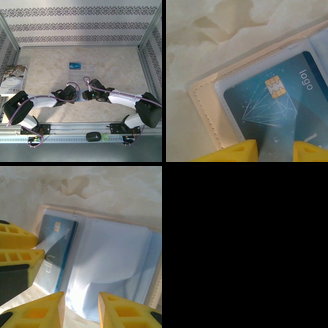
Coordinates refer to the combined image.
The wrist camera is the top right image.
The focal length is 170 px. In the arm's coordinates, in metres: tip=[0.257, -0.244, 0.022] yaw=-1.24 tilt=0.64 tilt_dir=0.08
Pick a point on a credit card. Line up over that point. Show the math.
Credit card: at (281, 106)
Going straight down, the gripper lands at: (274, 149)
Offset right in the picture: about 0.003 m
Offset up in the picture: about 0.022 m
Picture right, in the arm's axes = (cos(yaw), sin(yaw)) = (cos(-1.24), sin(-1.24)) = (0.325, -0.946)
Picture up, in the arm's axes = (-sin(yaw), cos(yaw)) = (0.946, 0.325)
Move = offset right * picture right + offset up * picture up = 0.003 * (0.325, -0.946) + 0.022 * (0.946, 0.325) = (0.022, 0.004) m
Goal = tip + move = (0.257, -0.244) + (0.022, 0.004) = (0.279, -0.240) m
Distance to move = sqrt(0.022^2 + 0.004^2) = 0.022 m
Lined up already (within 0.02 m)? 0.022 >= 0.02, so no
